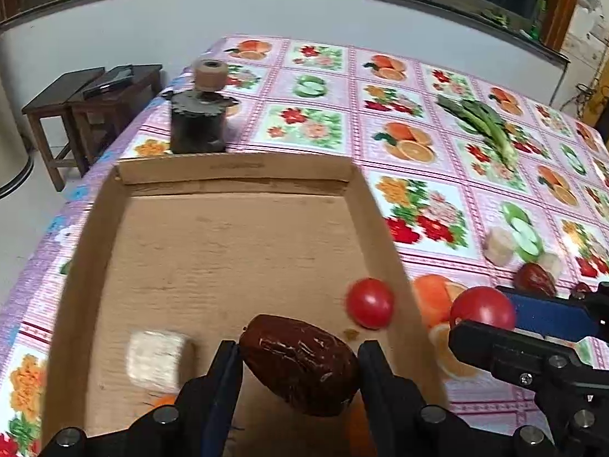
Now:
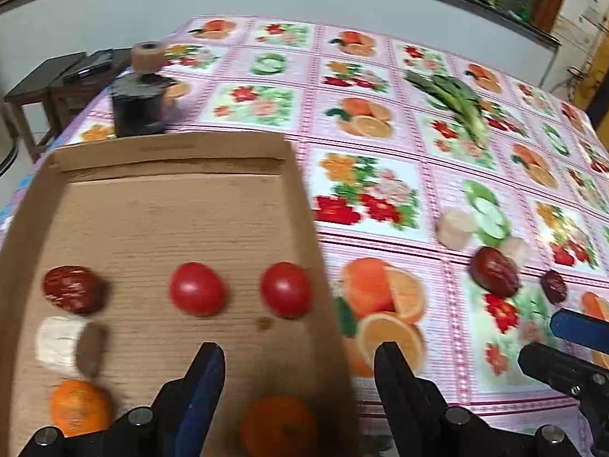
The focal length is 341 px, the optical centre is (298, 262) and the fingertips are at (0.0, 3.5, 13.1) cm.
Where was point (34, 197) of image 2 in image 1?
[101, 209]
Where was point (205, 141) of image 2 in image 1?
[275, 161]
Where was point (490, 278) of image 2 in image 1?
[533, 290]
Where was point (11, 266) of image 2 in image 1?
[81, 279]
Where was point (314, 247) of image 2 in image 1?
[396, 265]
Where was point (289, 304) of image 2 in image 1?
[377, 317]
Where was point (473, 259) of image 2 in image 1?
[516, 274]
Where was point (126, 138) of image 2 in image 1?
[195, 155]
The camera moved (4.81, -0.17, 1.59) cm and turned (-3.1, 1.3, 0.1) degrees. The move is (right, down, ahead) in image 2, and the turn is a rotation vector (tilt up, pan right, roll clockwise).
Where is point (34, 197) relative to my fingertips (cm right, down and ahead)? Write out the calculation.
In image 1: (101, 209)
Lens distortion: too large to triangulate
Estimated depth: about 19.7 cm
Right of the camera: about -19.9 cm
Down from the camera: about -4.9 cm
Offset = (right, down, depth) - fingertips = (-19.9, -4.9, 19.7) - (0.0, 3.5, 13.1) = (-19.9, -8.4, 6.6) cm
Is that point where the fingertips would close? no
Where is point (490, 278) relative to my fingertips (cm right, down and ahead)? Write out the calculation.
In image 1: (533, 290)
Lens distortion: too large to triangulate
Estimated depth: about 22.6 cm
Right of the camera: about 14.3 cm
Down from the camera: about 1.2 cm
Offset = (right, down, depth) - fingertips = (14.3, 1.2, 22.6) - (0.0, 3.5, 13.1) = (14.3, -2.3, 9.5) cm
Is that point where the fingertips would close? no
